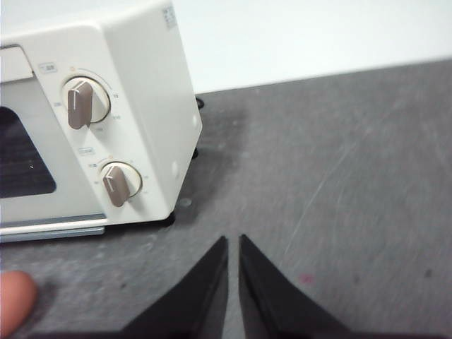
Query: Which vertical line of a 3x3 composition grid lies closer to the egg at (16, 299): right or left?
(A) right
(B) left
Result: B
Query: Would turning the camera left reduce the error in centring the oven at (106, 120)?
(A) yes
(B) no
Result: A
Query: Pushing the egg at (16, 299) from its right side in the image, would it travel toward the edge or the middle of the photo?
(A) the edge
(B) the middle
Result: A
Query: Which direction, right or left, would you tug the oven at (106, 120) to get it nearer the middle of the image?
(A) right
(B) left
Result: A
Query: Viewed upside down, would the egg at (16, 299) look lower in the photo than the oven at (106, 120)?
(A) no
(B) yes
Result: A
